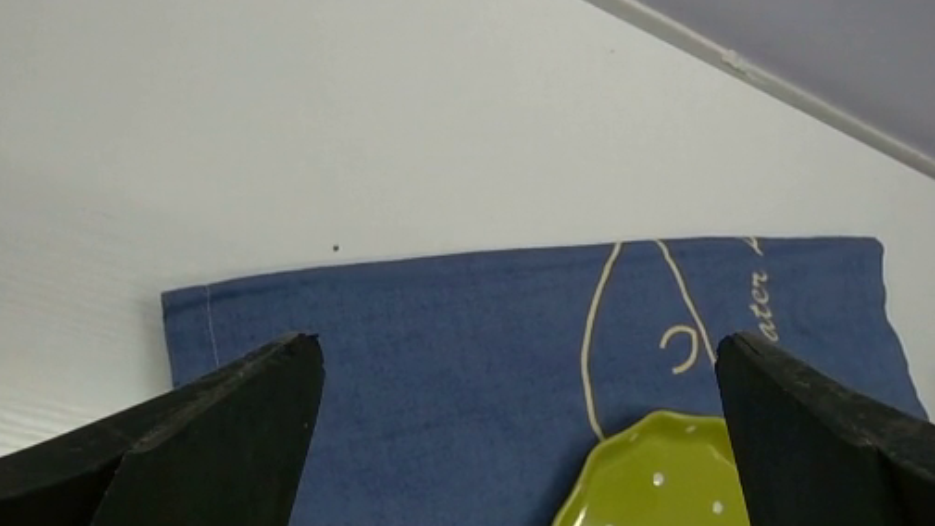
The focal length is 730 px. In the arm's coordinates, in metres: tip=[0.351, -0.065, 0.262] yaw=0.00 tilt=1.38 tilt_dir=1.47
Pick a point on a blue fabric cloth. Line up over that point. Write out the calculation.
Blue fabric cloth: at (454, 439)
Spot straight below the gripper: (300, 505)
Offset right in the image ~ 0.075 m
Offset up in the image ~ 0.039 m
Image right, in the arm's axes = (cos(yaw), sin(yaw)) = (cos(0.00), sin(0.00)) = (1.000, 0.000)
Image up, in the arm's axes = (-sin(yaw), cos(yaw)) = (0.000, 1.000)
Move = offset right * image right + offset up * image up = 0.075 * (1.000, 0.000) + 0.039 * (0.000, 1.000) = (0.075, 0.039) m
Goal = tip + move = (0.351, -0.065) + (0.075, 0.039) = (0.426, -0.026) m
Distance to move = sqrt(0.075**2 + 0.039**2) = 0.085 m
Lined up before moving (within 0.02 m)? 0.085 >= 0.02, so no
